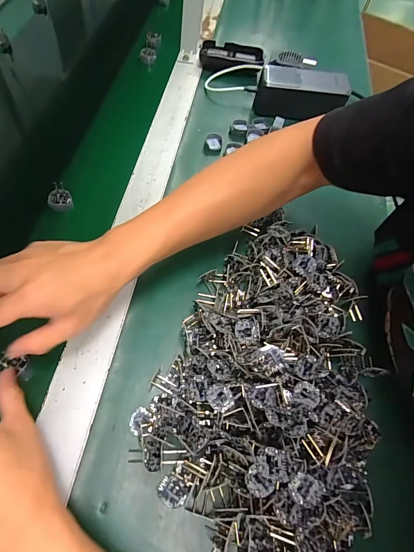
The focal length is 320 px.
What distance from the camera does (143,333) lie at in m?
0.334

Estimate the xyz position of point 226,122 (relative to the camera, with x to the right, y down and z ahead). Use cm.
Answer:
(2.8, -24.0, 51.6)

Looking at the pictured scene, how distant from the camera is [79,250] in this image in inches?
10.83

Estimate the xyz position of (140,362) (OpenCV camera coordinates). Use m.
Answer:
(-0.068, 0.087, 0.319)

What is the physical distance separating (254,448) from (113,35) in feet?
4.355

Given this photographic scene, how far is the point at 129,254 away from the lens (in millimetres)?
282

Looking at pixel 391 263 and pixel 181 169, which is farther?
pixel 181 169

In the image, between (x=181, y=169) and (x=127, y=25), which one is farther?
(x=127, y=25)

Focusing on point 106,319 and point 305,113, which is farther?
point 305,113

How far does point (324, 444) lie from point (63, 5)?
49.94 inches

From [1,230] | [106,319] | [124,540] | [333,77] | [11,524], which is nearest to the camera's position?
[11,524]

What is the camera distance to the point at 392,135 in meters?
0.273

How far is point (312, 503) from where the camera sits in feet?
0.852

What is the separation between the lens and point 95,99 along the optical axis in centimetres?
131.3

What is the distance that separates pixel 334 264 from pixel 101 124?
0.589 meters

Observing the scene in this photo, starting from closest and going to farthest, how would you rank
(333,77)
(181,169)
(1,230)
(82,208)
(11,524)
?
(11,524) < (181,169) < (333,77) < (82,208) < (1,230)

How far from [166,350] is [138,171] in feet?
0.829

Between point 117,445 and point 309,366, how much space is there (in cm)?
18.8

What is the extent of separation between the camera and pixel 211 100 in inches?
20.94

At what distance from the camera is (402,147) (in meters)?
0.272

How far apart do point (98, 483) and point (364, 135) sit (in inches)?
14.47

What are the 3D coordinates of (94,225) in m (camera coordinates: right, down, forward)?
(-0.308, -0.137, 0.850)

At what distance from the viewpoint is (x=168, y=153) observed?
461 mm
